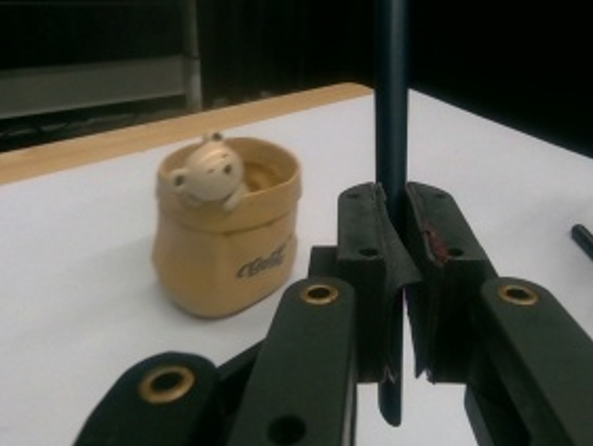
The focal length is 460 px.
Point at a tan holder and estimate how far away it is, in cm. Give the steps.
Location: (222, 250)
Endpoints: (159, 222), (294, 231)
Size in the image = sqrt((294 - 159)**2 + (231 - 222)**2) = 135 px
Real size ~ 7.2 cm
Distance = focal length * real size / size in the image = 460 * 7.2 / 135 = 24.5 cm
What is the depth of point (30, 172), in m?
0.396
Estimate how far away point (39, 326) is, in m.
0.239
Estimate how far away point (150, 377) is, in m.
0.057
